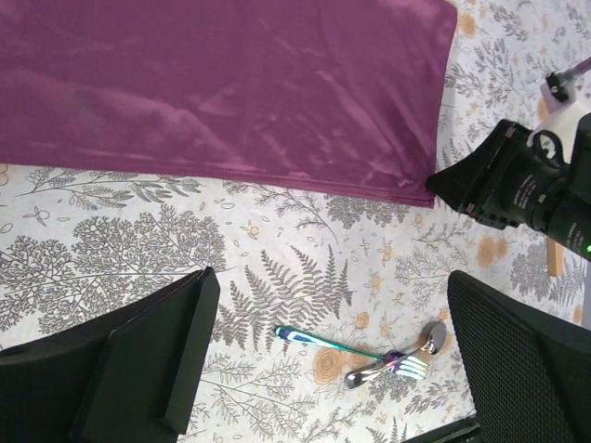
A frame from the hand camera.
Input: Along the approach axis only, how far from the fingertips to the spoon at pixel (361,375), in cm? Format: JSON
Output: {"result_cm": 6.8}
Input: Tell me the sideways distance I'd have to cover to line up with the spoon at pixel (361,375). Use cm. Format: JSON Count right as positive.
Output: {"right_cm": 3.0}
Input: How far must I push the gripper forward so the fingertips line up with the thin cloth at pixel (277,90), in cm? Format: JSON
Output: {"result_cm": 22.9}
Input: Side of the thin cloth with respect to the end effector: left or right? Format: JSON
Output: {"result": "left"}
